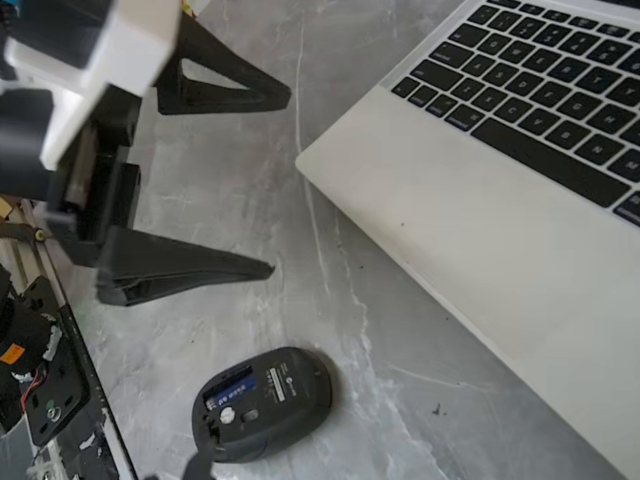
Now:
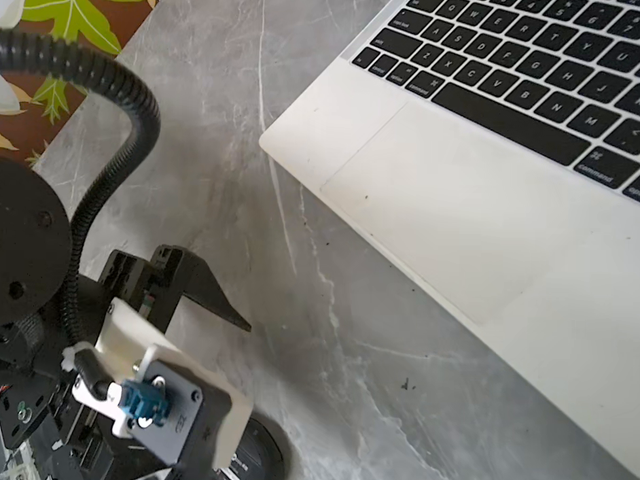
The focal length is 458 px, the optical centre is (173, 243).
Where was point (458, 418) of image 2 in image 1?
[488, 447]
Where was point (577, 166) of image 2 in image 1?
[616, 208]
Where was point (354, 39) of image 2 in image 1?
[394, 68]
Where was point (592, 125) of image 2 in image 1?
[632, 169]
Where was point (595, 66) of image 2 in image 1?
[637, 111]
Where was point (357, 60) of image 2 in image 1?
[396, 89]
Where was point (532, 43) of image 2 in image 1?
[574, 85]
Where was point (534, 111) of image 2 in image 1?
[574, 151]
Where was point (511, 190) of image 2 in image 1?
[549, 228]
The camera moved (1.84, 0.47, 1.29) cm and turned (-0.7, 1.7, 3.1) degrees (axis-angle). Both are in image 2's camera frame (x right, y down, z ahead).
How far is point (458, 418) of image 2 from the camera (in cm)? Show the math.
Match in image 1: (488, 447)
Lens distortion: small, but non-square pixels can throw off triangulation
Depth ≈ 23.3 cm
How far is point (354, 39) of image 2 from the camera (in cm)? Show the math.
Match in image 1: (394, 68)
Lens distortion: small, but non-square pixels can throw off triangulation
Depth ≈ 39.2 cm
